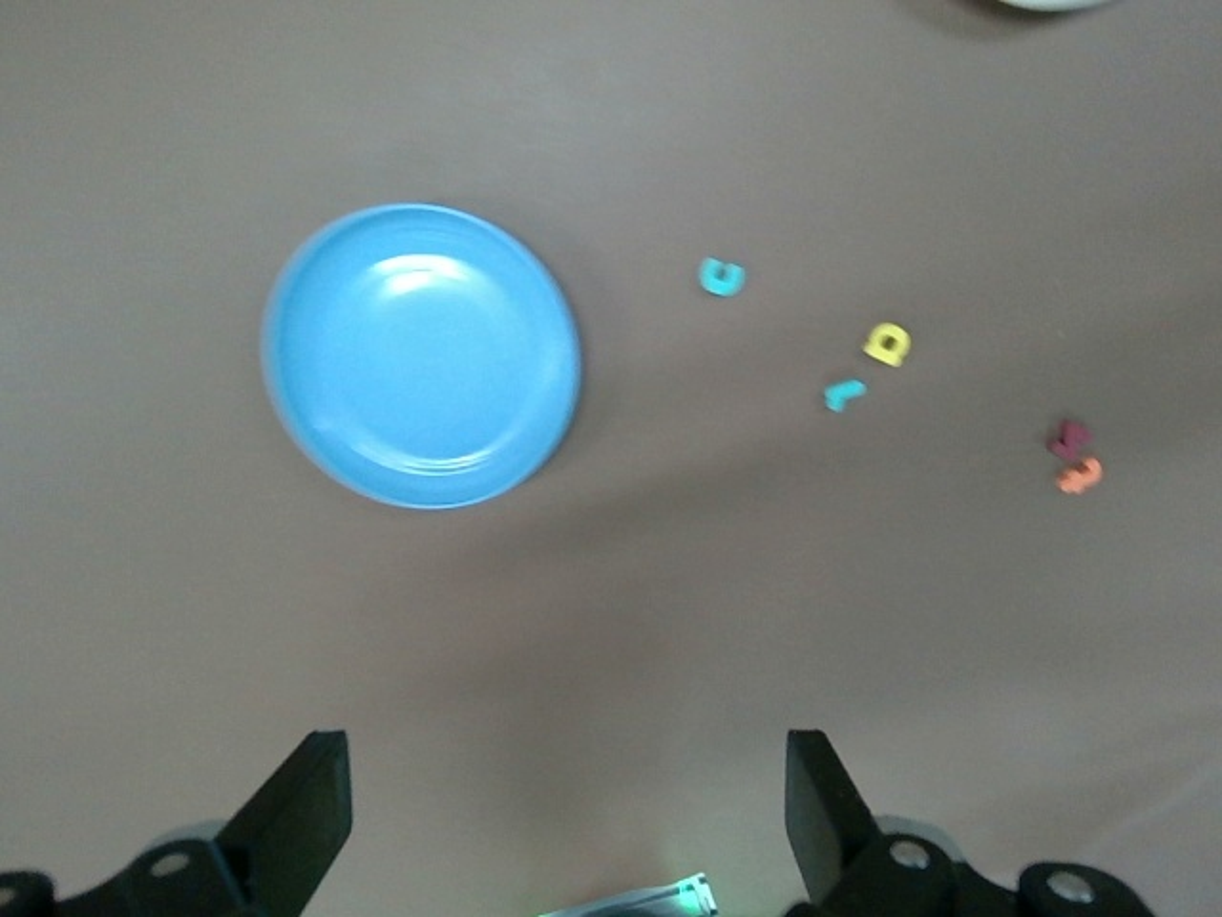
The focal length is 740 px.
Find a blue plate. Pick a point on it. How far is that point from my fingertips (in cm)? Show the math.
Where the fingertips would meet: at (570, 747), depth: about 16.4 cm
Blue plate: at (422, 358), depth: about 49.3 cm
Ahead = object depth - fingertip depth = 49.3 - 16.4 = 32.9 cm
Right of the fingertips: about -11.9 cm
Down from the fingertips: about -13.5 cm
Distance = sqrt(ahead^2 + right^2 + down^2) = sqrt(32.9^2 + (-11.9)^2 + (-13.5)^2) = 37.5 cm
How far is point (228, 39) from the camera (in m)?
0.439
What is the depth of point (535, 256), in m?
0.483
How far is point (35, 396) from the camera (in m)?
0.496
